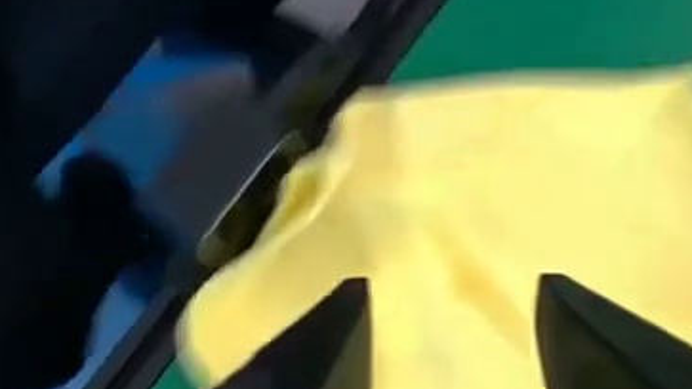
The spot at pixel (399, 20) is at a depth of 266 mm.
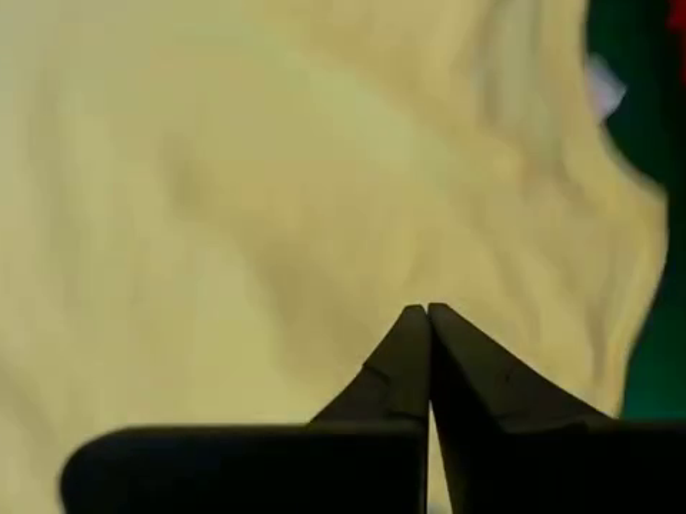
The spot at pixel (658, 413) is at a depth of 266 mm.
